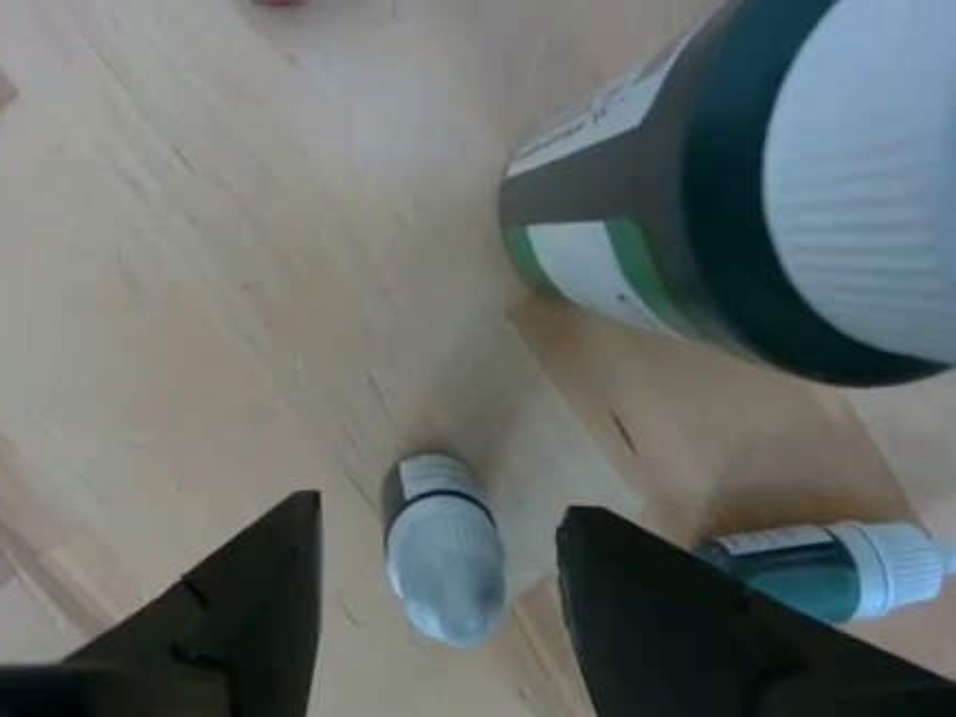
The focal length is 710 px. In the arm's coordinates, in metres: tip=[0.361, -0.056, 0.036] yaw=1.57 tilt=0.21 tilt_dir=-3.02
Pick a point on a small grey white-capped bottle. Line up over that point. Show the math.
Small grey white-capped bottle: at (440, 548)
Where the gripper would land: (450, 527)
Gap right in the image ≈ -0.002 m
Gap up in the image ≈ -0.001 m
Image right, in the arm's axes = (cos(yaw), sin(yaw)) = (cos(1.57), sin(1.57)) = (0.001, 1.000)
Image up, in the arm's axes = (-sin(yaw), cos(yaw)) = (-1.000, 0.001)
Move = gap right × image right + gap up × image up = -0.002 × (0.001, 1.000) + (-0.001) × (-1.000, 0.001) = (0.001, -0.002) m
New position = tip + move = (0.361, -0.056) + (0.001, -0.002) = (0.362, -0.058) m
Length of the move = √(0.001² + (-0.002)²) = 0.002 m
Lined up already (within 0.02 m)? 0.002 < 0.02, so yes
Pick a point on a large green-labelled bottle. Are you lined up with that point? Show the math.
Large green-labelled bottle: at (796, 188)
Where the gripper would land: (450, 527)
Gap right in the image ≈ 0.018 m
Gap up in the image ≈ 0.041 m
Image right, in the arm's axes = (cos(yaw), sin(yaw)) = (cos(1.57), sin(1.57)) = (0.001, 1.000)
Image up, in the arm's axes = (-sin(yaw), cos(yaw)) = (-1.000, 0.001)
Move = gap right × image right + gap up × image up = 0.018 × (0.001, 1.000) + 0.041 × (-1.000, 0.001) = (-0.041, 0.018) m
New position = tip + move = (0.361, -0.056) + (-0.041, 0.018) = (0.320, -0.038) m
Length of the move = √((-0.041)² + 0.018²) = 0.045 m
Lined up (within 0.02 m)? 0.045 ≥ 0.02, so no
